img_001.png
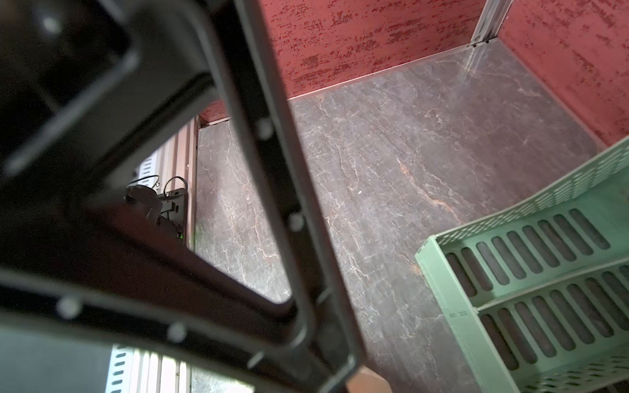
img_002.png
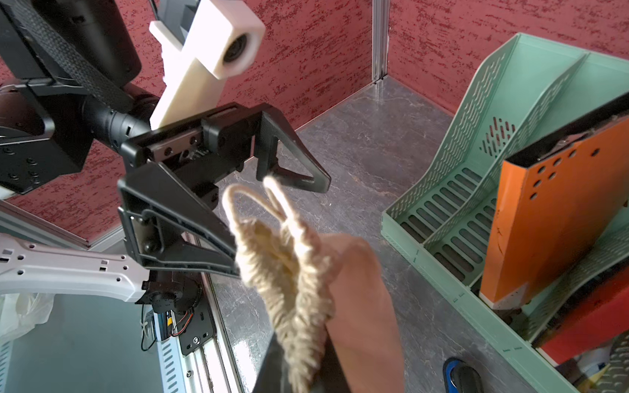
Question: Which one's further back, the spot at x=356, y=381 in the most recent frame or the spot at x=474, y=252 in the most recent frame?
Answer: the spot at x=474, y=252 in the most recent frame

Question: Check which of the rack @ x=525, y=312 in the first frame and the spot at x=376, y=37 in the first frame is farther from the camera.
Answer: the spot at x=376, y=37 in the first frame

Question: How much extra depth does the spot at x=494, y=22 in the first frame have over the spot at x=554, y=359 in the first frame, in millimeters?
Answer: ~243 millimeters

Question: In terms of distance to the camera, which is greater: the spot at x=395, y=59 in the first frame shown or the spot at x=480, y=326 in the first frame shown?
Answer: the spot at x=395, y=59 in the first frame shown

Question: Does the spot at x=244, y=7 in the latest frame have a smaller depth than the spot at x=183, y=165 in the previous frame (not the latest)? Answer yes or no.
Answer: yes

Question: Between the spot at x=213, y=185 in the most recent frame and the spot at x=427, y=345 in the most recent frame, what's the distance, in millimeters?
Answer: ~428 millimeters

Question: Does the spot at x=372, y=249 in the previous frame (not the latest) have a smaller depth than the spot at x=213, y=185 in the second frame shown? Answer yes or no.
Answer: no

